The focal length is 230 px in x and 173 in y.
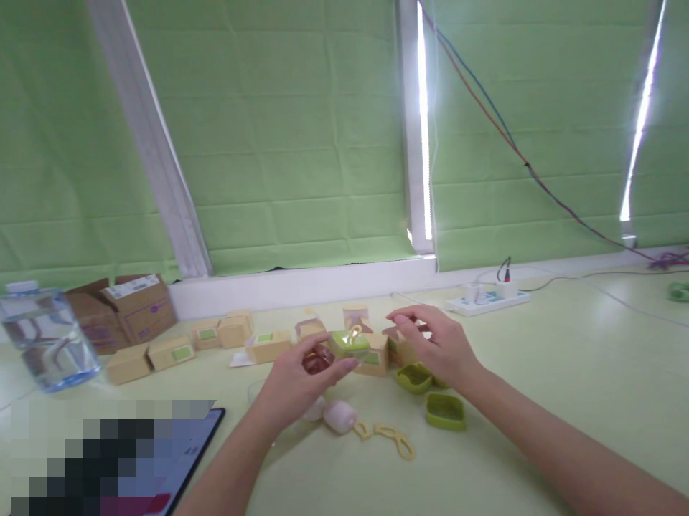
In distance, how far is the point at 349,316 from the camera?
0.451 metres

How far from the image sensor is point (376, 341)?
38.7 centimetres

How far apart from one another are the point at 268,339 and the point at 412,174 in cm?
77.6

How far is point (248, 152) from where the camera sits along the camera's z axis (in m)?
0.723

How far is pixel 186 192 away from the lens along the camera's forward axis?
0.709 m

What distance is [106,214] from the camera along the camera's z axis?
738 mm

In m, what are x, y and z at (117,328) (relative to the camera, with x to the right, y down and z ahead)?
(-0.514, 0.211, 0.508)

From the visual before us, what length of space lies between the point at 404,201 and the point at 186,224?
0.727m

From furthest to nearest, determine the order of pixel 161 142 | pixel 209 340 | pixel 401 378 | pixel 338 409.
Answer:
pixel 161 142
pixel 209 340
pixel 401 378
pixel 338 409

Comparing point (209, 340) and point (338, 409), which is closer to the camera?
point (338, 409)

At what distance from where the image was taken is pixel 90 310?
0.486 meters

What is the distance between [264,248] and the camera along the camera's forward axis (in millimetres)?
823

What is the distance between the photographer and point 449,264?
2.552 ft

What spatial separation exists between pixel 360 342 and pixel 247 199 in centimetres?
70.8

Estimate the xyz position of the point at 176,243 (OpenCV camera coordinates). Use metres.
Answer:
(-0.532, -0.059, 0.723)

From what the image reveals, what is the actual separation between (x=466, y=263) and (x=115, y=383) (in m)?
0.946

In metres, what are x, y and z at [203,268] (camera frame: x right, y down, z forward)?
(-0.463, 0.046, 0.752)

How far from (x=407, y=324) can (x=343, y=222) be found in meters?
0.608

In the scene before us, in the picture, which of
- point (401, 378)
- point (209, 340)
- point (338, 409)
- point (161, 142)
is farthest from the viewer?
point (161, 142)

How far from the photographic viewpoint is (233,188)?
0.756 m

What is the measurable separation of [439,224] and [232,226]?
0.685m
